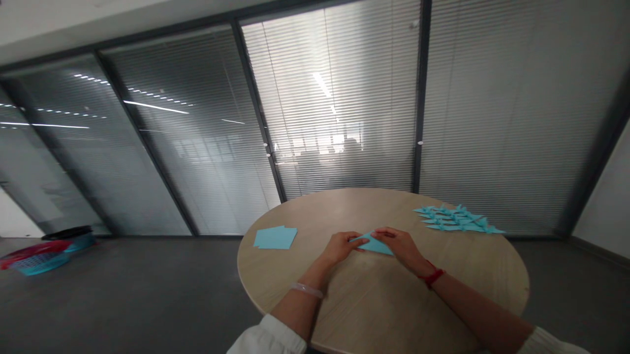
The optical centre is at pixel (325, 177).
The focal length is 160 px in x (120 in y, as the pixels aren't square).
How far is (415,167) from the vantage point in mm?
1181

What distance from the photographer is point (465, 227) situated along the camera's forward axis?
1.659 ft

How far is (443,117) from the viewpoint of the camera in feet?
3.406

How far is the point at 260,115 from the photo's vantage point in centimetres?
114.1

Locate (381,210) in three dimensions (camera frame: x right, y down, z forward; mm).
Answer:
(243, 190, 687)

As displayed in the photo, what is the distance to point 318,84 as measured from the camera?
2567 millimetres

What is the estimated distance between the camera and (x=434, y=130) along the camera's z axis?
1.060 metres

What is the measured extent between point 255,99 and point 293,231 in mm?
1176

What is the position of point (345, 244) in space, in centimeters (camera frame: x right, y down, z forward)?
(4.5, 21.0, 37.5)

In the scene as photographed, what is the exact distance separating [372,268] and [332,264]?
0.120 meters

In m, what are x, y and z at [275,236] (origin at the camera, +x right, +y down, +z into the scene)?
(-0.179, 0.275, 0.553)

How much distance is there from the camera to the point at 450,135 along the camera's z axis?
1.059m

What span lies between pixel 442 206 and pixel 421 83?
0.975m

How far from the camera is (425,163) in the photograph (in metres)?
1.149

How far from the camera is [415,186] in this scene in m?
1.230
